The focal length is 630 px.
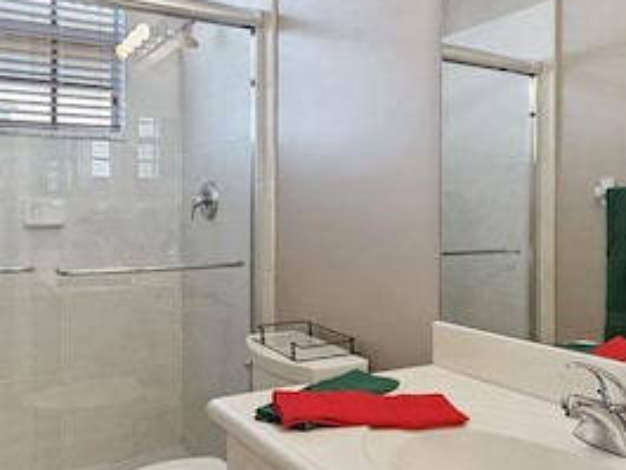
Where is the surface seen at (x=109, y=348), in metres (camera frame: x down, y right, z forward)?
(0.42, -0.76, 2.34)

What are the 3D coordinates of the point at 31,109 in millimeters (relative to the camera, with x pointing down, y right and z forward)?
(-457, -1022, 2218)

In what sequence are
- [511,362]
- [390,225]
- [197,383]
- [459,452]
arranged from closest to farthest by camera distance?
[459,452], [511,362], [390,225], [197,383]

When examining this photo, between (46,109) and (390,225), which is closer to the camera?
(390,225)

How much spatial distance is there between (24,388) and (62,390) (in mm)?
135

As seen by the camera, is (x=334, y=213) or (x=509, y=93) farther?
(x=334, y=213)

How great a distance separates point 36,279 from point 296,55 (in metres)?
1.23

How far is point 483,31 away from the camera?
4.39 ft

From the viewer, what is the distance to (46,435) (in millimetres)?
2269

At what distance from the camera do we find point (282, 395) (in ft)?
3.63

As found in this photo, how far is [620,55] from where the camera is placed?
109 centimetres

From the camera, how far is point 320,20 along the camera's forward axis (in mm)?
1887

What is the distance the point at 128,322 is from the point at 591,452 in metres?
1.79

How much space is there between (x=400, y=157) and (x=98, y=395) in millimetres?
1495

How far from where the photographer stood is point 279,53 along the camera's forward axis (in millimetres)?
2133

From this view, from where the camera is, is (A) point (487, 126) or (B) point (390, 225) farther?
(B) point (390, 225)

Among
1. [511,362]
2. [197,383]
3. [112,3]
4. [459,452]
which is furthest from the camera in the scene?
[197,383]

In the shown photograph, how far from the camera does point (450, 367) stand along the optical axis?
142cm

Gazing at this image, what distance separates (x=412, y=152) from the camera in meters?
1.55

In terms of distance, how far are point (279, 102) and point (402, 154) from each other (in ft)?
2.32

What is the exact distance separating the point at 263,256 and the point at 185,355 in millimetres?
553

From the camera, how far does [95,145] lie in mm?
2274

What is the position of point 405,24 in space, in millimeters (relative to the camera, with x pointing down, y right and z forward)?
(-524, 225, 1551)
